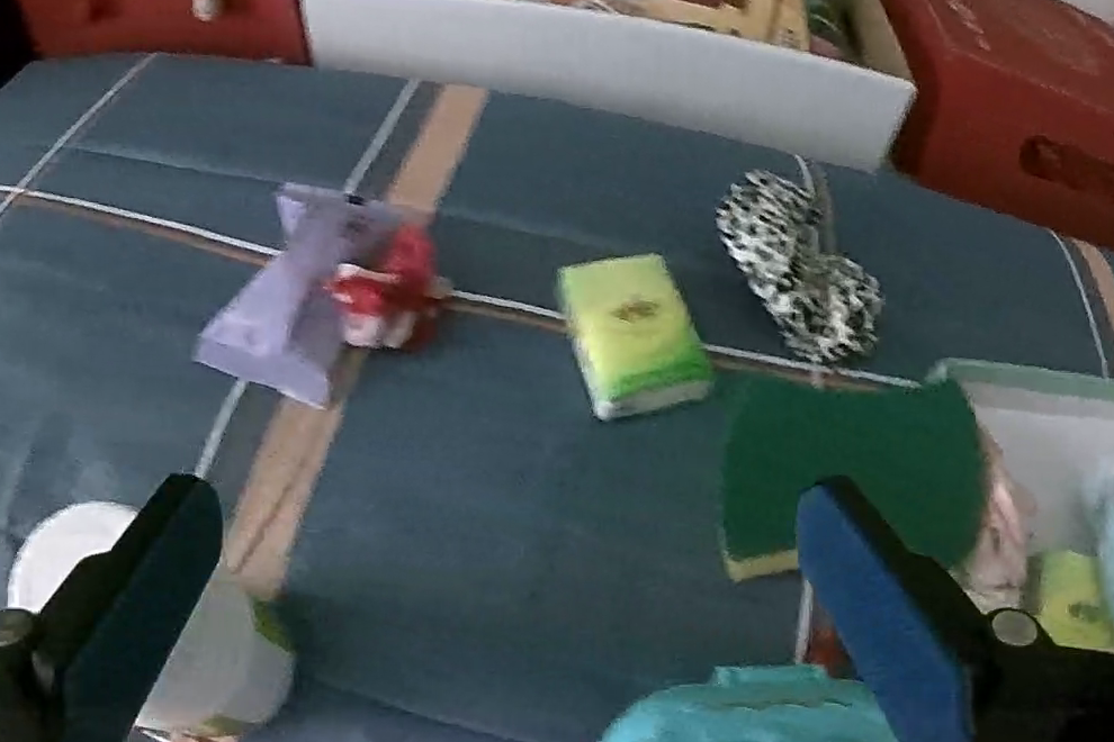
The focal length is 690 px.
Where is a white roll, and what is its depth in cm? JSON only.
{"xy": [205, 639], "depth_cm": 14.3}
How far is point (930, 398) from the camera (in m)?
0.217
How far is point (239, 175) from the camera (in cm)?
34.9
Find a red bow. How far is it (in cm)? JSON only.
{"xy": [411, 283], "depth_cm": 27.5}
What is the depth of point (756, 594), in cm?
22.6
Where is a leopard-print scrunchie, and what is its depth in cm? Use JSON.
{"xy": [796, 268], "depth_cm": 28.5}
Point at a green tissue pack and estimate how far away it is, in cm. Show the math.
Position in the image: (635, 335)
Opposite edges: (612, 259), (658, 412)
Size in the image = sqrt((658 - 612)^2 + (412 - 259)^2) = 160 px
True size: about 6.7 cm
Distance from the camera = focal length * true size / size in the image = 690 * 6.7 / 160 = 28.9 cm
